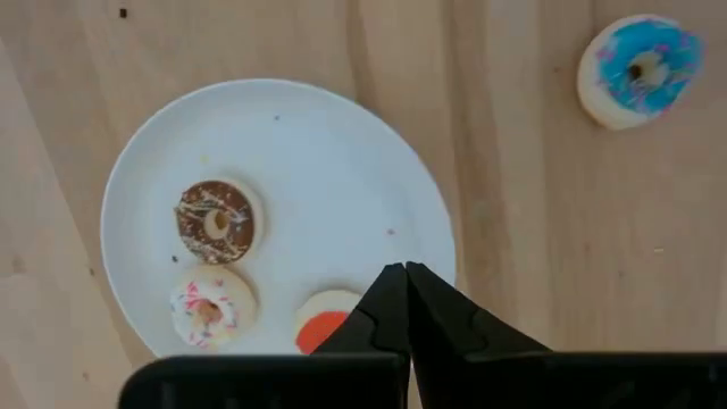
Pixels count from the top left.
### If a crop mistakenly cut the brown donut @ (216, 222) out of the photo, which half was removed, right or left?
Left

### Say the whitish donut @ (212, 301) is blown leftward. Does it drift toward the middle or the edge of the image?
The edge

